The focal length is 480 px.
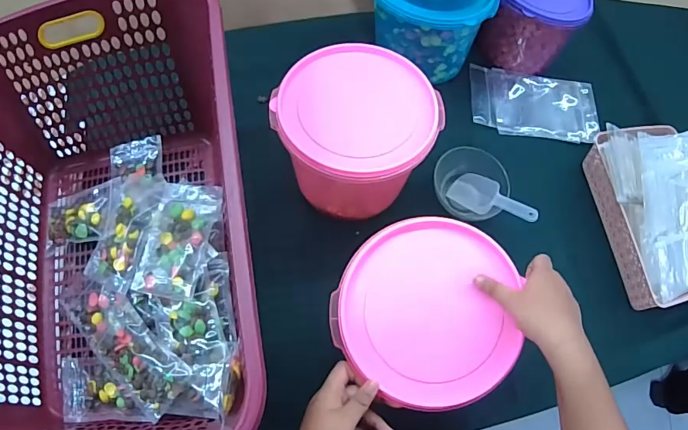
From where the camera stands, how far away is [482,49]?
84.4 cm

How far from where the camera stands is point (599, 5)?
0.95 m

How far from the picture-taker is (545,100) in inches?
33.49

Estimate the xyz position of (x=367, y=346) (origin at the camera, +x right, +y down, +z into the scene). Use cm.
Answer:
(2.6, 13.8, 48.6)

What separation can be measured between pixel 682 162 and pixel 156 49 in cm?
88.7

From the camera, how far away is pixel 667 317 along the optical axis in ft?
2.26

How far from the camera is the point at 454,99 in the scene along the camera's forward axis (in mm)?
846

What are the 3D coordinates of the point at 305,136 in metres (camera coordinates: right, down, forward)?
(-0.048, -0.098, 0.587)

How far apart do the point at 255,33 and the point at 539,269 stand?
61.6 cm

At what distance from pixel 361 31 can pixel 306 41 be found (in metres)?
0.14

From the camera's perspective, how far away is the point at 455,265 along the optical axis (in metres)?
0.51

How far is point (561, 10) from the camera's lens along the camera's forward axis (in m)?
0.72

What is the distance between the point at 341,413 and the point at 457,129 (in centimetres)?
55.1

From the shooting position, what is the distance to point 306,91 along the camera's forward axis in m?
0.60

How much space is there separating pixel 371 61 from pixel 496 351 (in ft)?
1.32

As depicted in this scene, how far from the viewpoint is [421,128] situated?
0.60 m

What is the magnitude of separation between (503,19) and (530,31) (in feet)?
0.18

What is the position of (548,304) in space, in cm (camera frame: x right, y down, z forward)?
(20.5, 8.8, 43.7)
